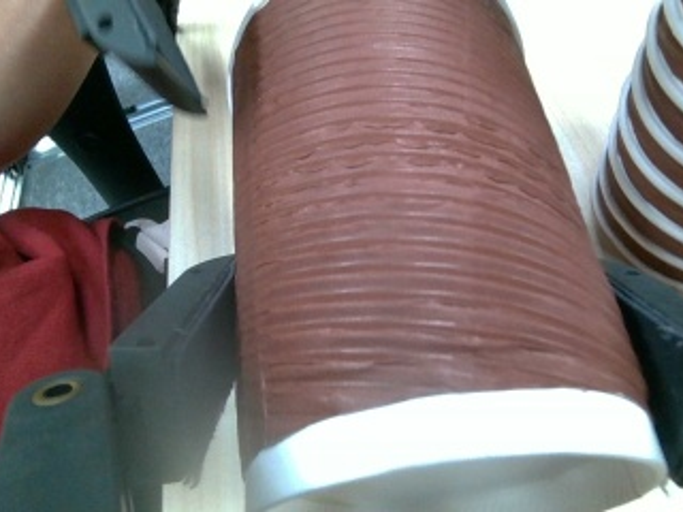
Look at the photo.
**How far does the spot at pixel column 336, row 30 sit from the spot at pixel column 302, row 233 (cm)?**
4.1 cm.

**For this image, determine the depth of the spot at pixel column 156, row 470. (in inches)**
2.6 in.

